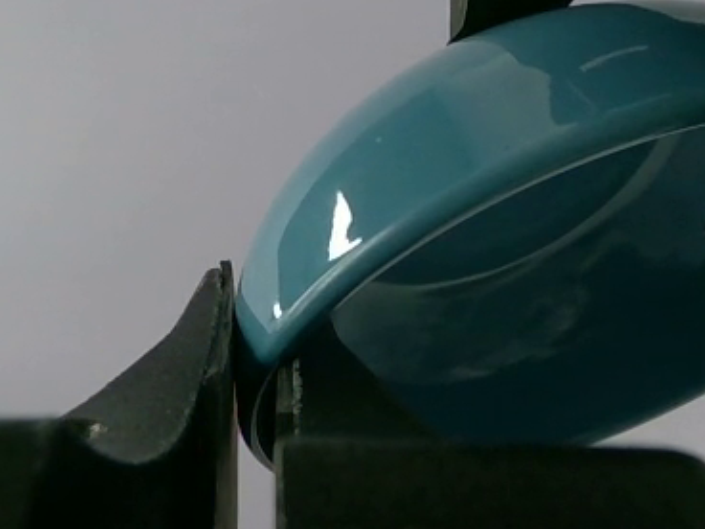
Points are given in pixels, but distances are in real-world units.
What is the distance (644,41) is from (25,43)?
573 mm

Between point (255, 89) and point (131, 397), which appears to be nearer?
point (131, 397)

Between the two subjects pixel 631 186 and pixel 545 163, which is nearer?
pixel 545 163

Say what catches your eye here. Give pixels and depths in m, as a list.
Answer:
- blue bowl (554,255): 0.180 m

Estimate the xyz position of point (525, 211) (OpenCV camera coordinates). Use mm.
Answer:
(38, -12, 168)

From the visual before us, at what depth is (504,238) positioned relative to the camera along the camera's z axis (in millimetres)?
174

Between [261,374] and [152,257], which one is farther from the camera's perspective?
[152,257]

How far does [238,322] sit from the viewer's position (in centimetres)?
11.4

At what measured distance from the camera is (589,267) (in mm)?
180

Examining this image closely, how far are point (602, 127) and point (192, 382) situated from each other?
0.058m

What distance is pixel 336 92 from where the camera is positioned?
56.5 cm

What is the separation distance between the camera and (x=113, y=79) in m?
0.569

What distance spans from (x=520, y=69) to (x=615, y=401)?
0.109 metres

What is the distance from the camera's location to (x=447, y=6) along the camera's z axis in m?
0.531

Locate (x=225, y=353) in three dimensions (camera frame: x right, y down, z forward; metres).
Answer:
(-0.017, 0.012, 0.103)

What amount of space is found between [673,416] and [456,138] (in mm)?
583

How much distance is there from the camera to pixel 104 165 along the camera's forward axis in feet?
1.958

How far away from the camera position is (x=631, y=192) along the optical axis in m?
0.167
